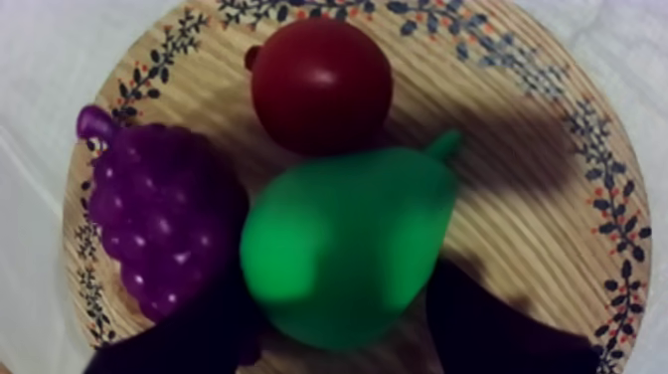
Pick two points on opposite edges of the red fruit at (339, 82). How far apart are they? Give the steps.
Actual size ≈ 4.9 cm
Opposite edges: (253, 99), (391, 73)
Size in pixels = sqrt((391 - 253)^2 + (99 - 73)^2) = 140 px
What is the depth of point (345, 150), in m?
0.132
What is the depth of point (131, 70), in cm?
17.4
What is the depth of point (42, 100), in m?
0.205
